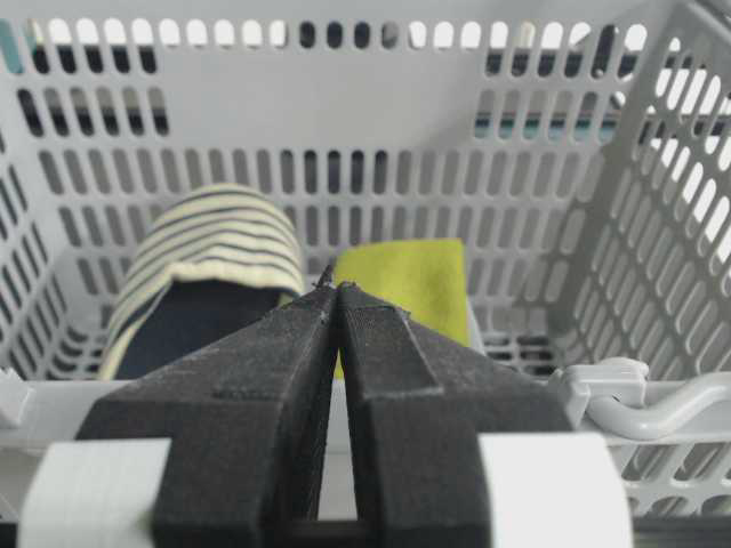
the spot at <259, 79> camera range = 16.3 in
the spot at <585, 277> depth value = 20.1 in
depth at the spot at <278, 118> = 16.9 in
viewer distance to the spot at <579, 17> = 15.2 in
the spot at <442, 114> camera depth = 17.0 in
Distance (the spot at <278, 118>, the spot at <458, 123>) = 4.2 in
